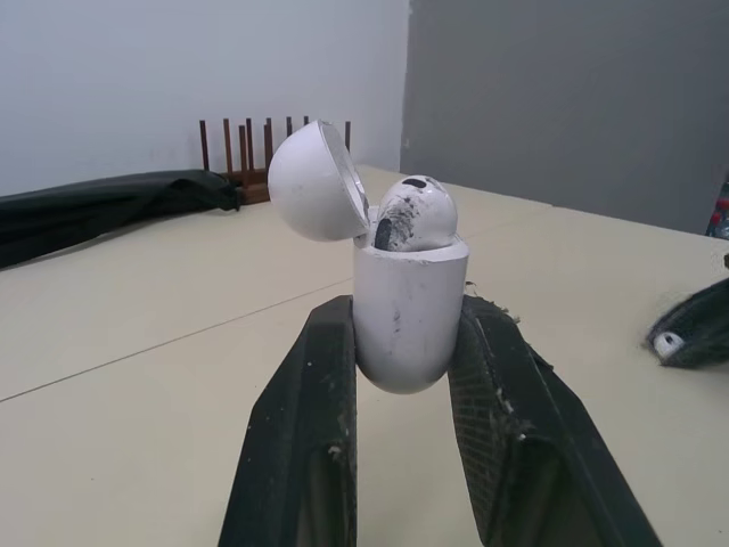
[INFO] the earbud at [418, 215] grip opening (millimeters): 13
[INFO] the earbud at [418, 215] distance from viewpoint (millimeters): 76
